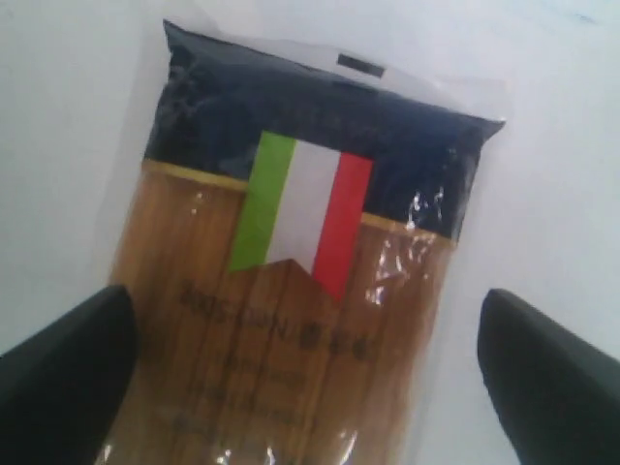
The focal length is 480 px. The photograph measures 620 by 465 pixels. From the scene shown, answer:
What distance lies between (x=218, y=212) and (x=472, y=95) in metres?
0.10

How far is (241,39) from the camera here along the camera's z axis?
15.4 centimetres

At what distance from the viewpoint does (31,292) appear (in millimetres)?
153

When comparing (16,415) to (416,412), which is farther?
(416,412)

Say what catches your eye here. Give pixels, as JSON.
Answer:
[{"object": "pasta pack", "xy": [290, 292]}]

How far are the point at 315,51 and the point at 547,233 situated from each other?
100 millimetres

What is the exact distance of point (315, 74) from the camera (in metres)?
0.13

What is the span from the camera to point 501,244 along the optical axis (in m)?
0.16

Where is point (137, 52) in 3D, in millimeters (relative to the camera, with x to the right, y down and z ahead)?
(-58, -53, 162)

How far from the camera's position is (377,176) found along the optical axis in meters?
0.13

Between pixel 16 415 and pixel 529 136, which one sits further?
pixel 529 136

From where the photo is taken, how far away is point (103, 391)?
0.10 meters

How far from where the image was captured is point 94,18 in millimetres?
162

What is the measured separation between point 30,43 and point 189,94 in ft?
0.24

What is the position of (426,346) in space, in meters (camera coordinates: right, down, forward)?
(0.037, 0.043, 0.153)

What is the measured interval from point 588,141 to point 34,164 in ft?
0.62

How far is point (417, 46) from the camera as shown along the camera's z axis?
0.17 m

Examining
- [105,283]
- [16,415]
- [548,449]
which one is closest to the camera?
[16,415]
